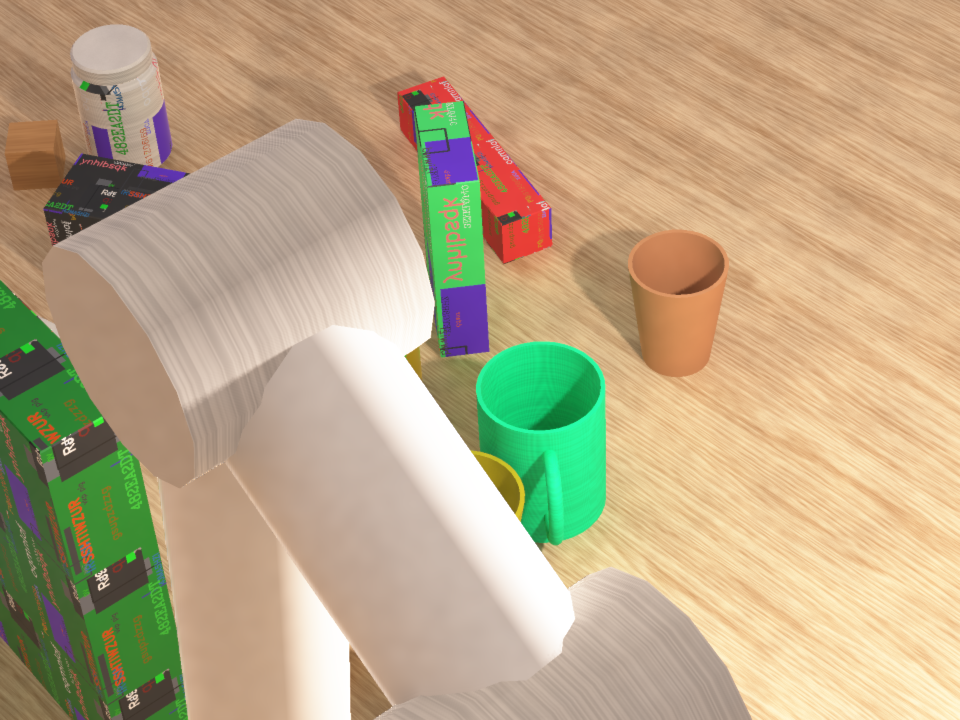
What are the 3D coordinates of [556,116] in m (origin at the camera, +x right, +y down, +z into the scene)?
(0.062, -0.197, 1.819)

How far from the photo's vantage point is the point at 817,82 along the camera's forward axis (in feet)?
6.021

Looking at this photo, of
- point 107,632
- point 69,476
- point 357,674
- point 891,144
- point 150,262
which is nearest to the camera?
point 150,262

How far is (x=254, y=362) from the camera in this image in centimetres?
77.7

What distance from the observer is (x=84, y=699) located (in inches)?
53.39

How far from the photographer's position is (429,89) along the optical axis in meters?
1.786

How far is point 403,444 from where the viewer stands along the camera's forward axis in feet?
2.580

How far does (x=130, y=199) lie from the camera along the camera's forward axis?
1.650 meters

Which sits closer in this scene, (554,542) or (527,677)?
(527,677)

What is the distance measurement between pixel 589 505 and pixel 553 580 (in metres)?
0.691

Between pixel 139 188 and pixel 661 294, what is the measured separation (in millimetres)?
403

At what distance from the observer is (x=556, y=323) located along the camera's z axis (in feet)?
5.408

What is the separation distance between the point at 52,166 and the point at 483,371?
1.577 feet

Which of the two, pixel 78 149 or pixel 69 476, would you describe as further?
pixel 78 149

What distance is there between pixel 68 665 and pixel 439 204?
40.4 cm

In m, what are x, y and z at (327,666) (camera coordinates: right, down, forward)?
(-0.066, 0.134, 0.977)

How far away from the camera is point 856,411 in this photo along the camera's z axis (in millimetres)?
1572
